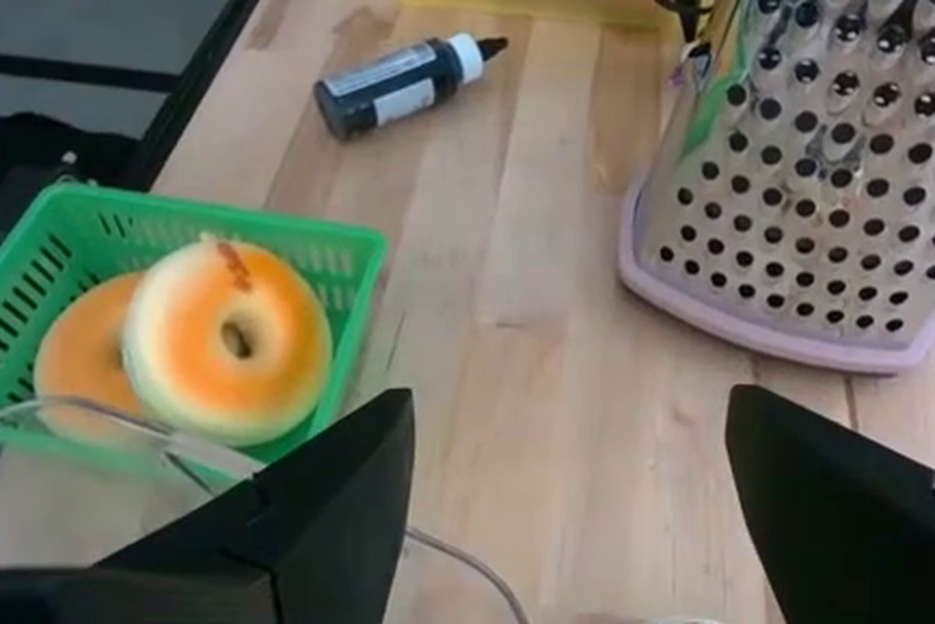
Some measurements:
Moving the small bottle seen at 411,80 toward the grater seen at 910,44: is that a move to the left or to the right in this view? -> Right.
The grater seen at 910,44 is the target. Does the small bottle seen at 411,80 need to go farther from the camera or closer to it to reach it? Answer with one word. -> Closer.
